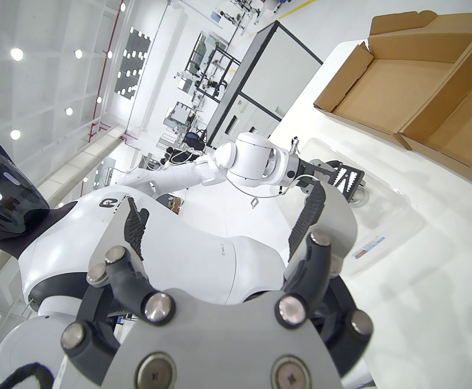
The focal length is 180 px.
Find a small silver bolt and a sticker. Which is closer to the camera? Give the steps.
Small silver bolt: pixel (72, 335), depth ≈ 5.8 cm
Sticker: pixel (372, 243), depth ≈ 33.4 cm
Depths: 5.8 < 33.4
Closer: small silver bolt
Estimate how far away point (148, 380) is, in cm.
4.1
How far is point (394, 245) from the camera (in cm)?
30.2
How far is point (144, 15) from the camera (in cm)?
387.9
